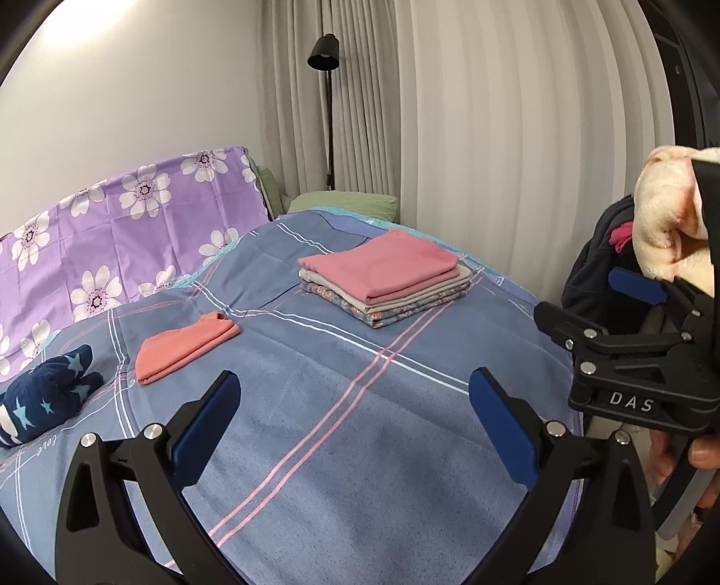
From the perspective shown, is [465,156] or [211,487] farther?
[465,156]

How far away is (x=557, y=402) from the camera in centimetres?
26.3

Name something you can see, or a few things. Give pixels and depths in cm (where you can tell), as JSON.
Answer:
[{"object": "folded salmon garment", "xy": [185, 347], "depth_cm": 37.2}, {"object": "cream fluffy garment", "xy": [666, 234]}, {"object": "black floor lamp", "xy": [325, 56], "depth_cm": 75.3}, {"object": "rumpled navy star-print garment", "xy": [45, 405]}, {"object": "purple flowered pillow", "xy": [113, 243]}, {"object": "blue striped bedspread", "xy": [342, 405], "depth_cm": 28.1}]

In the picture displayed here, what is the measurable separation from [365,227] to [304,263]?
37.4cm

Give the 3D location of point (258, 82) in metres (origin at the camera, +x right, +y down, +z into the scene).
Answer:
(-0.590, -1.265, 1.223)

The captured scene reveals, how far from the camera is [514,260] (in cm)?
90.3

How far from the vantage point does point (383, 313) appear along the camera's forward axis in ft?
1.248

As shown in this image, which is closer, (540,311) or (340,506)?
(540,311)

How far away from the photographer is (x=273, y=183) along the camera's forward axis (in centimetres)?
131.5

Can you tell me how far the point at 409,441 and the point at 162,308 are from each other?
70.5cm

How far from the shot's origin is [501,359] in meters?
0.338

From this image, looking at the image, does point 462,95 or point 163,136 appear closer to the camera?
point 462,95

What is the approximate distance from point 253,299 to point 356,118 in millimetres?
882

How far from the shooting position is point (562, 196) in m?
0.707

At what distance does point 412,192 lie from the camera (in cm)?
100.8

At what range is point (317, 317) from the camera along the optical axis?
1.365 ft

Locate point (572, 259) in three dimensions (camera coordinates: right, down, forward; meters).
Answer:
(0.767, -0.124, 0.764)

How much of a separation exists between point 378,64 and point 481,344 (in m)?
1.085
